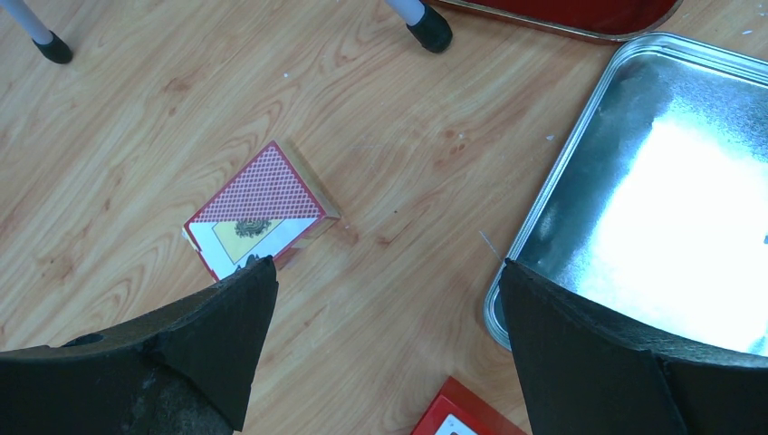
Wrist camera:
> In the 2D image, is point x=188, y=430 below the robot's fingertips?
Yes.
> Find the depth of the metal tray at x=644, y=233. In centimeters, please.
Approx. 20.5 centimeters.
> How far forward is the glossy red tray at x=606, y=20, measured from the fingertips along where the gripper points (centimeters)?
Approx. 14.2 centimeters.
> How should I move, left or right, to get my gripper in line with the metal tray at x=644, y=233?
Right.
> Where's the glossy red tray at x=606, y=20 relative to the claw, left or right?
Right.
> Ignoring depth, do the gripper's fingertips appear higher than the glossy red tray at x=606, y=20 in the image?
No.
